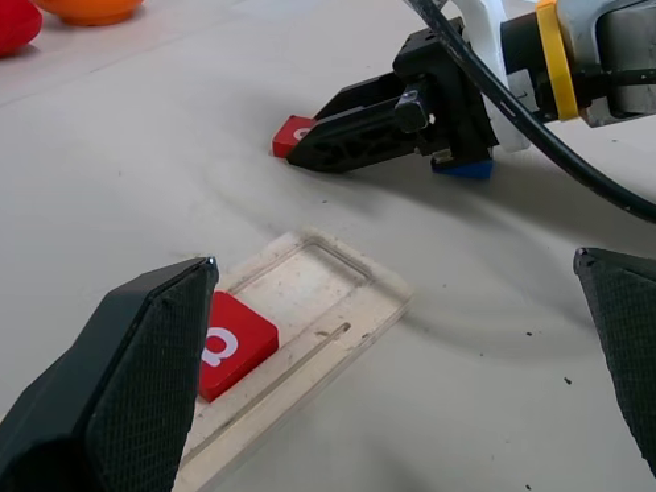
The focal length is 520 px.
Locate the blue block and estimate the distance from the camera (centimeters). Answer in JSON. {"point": [467, 170], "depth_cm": 26}
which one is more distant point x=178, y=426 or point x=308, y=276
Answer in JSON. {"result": "point x=308, y=276"}
